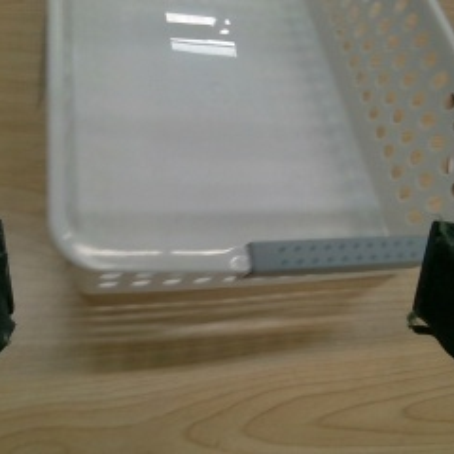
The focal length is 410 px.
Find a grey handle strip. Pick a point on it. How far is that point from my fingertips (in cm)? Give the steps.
Where the fingertips would meet: at (205, 254), depth ≈ 11.4 cm
Grey handle strip: at (337, 256), depth ≈ 14.4 cm
Forward = object depth - fingertip depth = 14.4 - 11.4 = 3.0 cm
Right of the fingertips ≈ 4.9 cm
Down from the fingertips ≈ 0.3 cm
Straight-line distance = √(forward² + right² + down²) = √(3.0² + 4.9² + 0.3²) = 5.8 cm
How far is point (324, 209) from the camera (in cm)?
25.4
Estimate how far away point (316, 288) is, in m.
0.229
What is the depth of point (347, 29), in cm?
29.2
